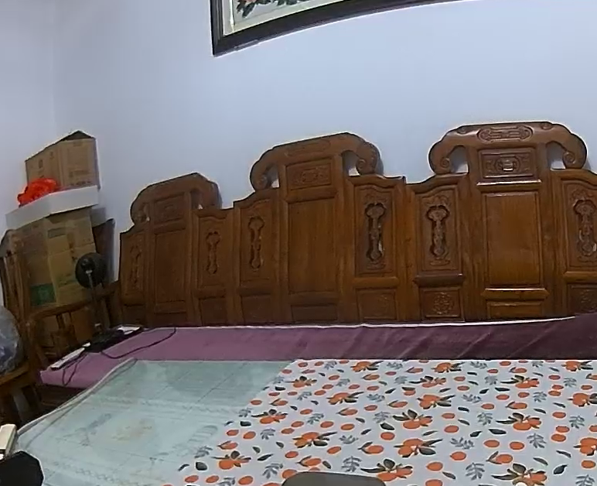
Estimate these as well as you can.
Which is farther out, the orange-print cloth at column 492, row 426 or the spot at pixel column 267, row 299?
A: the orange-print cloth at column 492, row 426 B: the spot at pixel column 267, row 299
B

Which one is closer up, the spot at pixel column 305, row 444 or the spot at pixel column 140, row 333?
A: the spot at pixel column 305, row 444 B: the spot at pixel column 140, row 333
A

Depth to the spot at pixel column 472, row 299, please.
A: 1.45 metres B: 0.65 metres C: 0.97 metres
A

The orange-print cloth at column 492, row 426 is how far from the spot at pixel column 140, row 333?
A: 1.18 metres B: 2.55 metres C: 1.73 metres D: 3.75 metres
C

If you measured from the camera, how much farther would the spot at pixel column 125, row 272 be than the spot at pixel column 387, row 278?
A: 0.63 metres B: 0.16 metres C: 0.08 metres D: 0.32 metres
A

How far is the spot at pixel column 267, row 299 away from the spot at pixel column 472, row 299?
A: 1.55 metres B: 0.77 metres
B

